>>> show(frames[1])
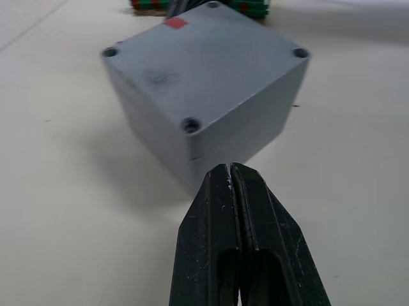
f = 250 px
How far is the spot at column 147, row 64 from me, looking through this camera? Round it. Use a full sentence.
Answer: The z-distance from the camera to the spot at column 147, row 64 is 11 cm.
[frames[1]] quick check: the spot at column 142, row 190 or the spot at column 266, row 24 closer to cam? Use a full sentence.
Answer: In the comparison between the spot at column 142, row 190 and the spot at column 266, row 24, the closer to the camera is the spot at column 142, row 190.
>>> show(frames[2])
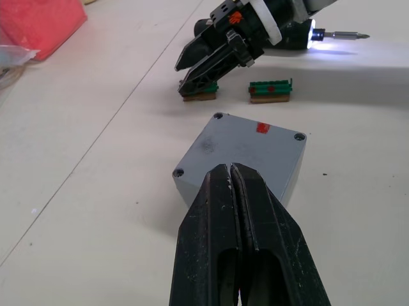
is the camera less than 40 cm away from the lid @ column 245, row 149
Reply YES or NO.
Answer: YES
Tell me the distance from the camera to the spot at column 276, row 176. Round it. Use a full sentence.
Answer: The spot at column 276, row 176 has a depth from the camera of 16 cm.
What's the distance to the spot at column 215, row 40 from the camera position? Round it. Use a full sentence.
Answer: The range from the camera to the spot at column 215, row 40 is 26 cm.
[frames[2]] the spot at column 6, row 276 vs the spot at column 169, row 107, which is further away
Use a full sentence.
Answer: Of the spot at column 6, row 276 and the spot at column 169, row 107, the one with the larger depth is the spot at column 169, row 107.
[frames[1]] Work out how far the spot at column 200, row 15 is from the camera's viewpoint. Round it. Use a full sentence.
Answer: The spot at column 200, row 15 lies at roughly 14 cm from the camera.
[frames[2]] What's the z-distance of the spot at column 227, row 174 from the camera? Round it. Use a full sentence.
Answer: From the lens, the spot at column 227, row 174 is about 8 cm away.
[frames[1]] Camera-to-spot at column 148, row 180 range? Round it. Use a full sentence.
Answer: The spot at column 148, row 180 is at a depth of 15 cm.
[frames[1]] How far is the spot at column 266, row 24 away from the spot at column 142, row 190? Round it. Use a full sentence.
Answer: distance from the spot at column 266, row 24 to the spot at column 142, row 190 is roughly 19 cm
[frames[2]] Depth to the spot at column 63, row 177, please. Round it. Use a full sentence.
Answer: Looking through the camera, the spot at column 63, row 177 is about 28 cm away.
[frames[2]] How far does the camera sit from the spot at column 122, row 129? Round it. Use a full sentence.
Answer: The camera sees the spot at column 122, row 129 at a depth of 31 cm.
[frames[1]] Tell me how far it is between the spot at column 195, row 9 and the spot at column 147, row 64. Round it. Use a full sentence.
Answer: Going straight from the spot at column 195, row 9 to the spot at column 147, row 64 covers 5 cm.
